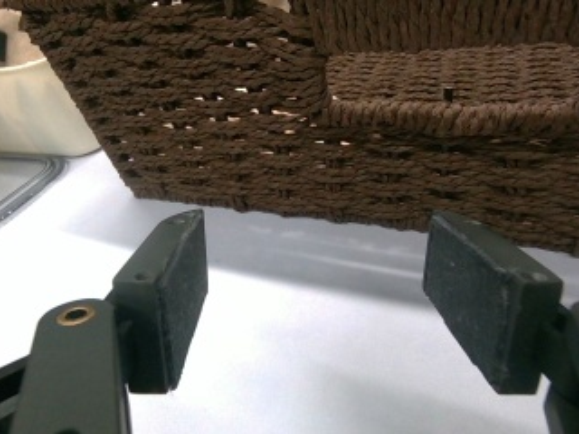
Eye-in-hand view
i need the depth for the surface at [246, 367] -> 144 mm.
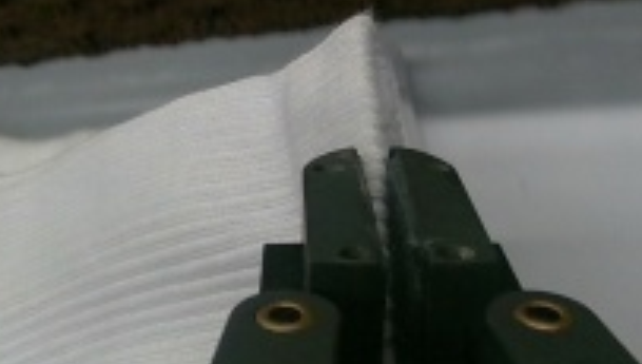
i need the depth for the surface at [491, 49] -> 190 mm.
